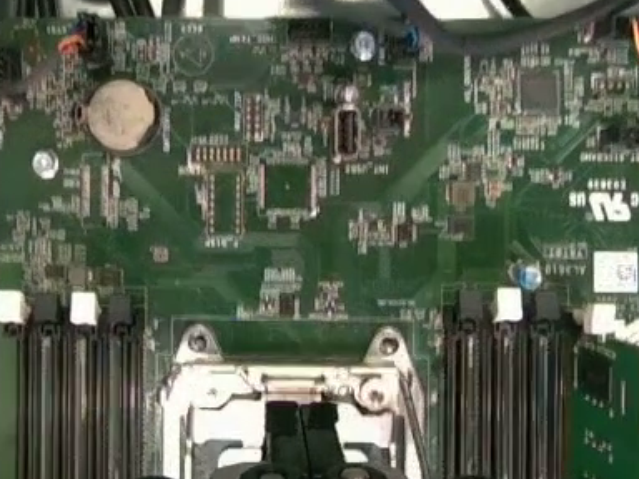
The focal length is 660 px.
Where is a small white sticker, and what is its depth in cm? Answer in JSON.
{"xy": [613, 266], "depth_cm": 19.2}
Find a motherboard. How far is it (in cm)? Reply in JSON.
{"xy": [525, 258], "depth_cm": 19.2}
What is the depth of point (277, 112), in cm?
19.6
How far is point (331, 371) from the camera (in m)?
0.19
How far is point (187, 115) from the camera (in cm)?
19.6
